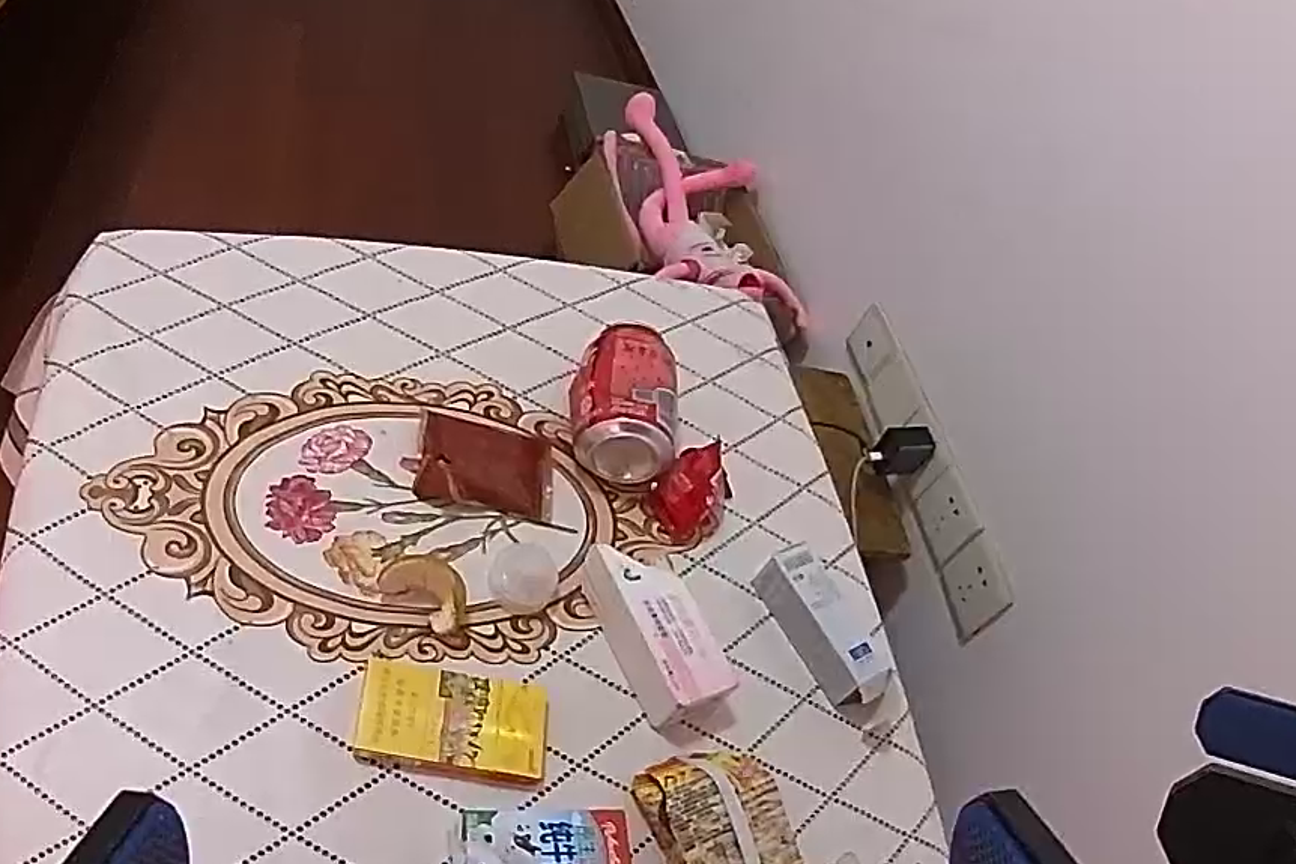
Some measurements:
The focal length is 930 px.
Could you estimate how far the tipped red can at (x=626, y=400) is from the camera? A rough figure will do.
475 millimeters
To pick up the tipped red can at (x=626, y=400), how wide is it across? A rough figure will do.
56 millimeters
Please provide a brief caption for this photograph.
Assorted packages and small household items lie on a patterned tablecloth beside a pale wall.
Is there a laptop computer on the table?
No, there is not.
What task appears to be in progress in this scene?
A gripper appears to be positioned to handle or sort the items on the table.
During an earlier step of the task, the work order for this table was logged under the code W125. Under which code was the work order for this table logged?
W125
